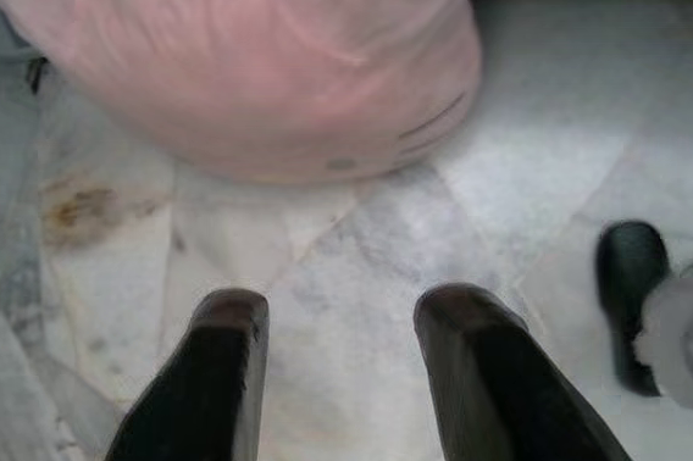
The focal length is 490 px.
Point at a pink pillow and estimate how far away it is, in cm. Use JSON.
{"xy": [269, 83], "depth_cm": 39.2}
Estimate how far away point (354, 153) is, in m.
0.485
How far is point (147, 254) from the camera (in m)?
0.766
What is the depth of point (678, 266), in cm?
54.3
